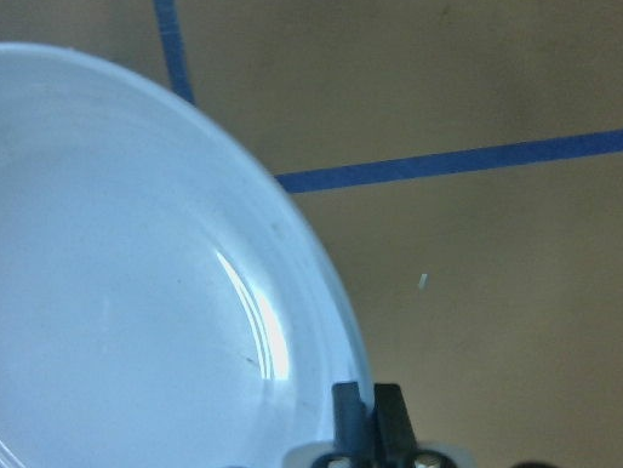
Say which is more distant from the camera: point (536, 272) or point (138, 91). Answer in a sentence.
That would be point (536, 272).
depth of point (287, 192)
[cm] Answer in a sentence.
The camera is 27.1 cm from point (287, 192).
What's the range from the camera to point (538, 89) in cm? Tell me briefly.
24.6 cm from the camera.
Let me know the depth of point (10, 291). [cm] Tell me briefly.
19.2 cm or so.
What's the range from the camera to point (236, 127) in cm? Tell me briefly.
26.7 cm from the camera.
